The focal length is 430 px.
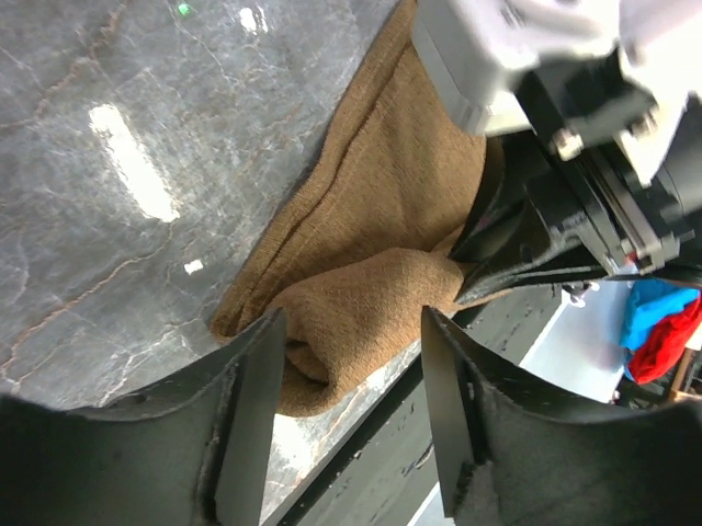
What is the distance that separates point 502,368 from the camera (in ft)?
0.30

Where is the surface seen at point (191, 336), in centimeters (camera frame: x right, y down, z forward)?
(-6.6, 2.9, 17.1)

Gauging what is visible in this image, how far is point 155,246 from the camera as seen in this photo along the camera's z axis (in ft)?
0.50

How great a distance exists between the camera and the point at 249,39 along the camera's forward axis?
0.16m

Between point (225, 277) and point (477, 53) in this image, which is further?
point (225, 277)

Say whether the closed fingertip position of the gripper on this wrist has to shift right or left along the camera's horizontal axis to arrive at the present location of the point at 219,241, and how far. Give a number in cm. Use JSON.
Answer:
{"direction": "left", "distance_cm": 5.3}

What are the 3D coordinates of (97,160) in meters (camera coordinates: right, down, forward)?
(-0.082, -0.033, 0.134)

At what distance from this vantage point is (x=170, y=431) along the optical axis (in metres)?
0.05

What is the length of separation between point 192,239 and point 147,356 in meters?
0.05

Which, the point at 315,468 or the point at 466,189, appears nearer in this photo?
the point at 315,468

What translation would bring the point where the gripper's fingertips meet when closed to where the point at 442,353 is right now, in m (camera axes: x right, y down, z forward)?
(0.022, 0.003, -0.045)

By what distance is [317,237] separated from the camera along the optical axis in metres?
0.21

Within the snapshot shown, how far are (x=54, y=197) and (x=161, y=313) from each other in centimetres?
5.4

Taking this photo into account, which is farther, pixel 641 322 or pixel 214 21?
pixel 641 322

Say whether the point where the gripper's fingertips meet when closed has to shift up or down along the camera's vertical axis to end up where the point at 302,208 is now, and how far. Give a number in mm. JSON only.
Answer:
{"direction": "up", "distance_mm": 44}

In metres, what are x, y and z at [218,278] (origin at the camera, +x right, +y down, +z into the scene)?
(-0.056, 0.006, 0.174)

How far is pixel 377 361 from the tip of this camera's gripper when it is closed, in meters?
0.04

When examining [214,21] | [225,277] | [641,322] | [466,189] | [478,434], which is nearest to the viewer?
[478,434]

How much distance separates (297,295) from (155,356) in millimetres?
60

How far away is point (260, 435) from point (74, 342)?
0.269 ft

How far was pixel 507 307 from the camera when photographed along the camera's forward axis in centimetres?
38.9

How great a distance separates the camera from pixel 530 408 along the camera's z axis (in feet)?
0.22

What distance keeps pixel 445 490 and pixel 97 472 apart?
0.08 meters

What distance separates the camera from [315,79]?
18.6 cm

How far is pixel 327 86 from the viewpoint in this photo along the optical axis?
0.627 feet

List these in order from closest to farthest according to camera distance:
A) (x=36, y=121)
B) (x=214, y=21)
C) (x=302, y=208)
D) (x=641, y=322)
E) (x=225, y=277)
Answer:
1. (x=36, y=121)
2. (x=214, y=21)
3. (x=225, y=277)
4. (x=302, y=208)
5. (x=641, y=322)

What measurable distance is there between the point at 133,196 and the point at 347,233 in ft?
0.34
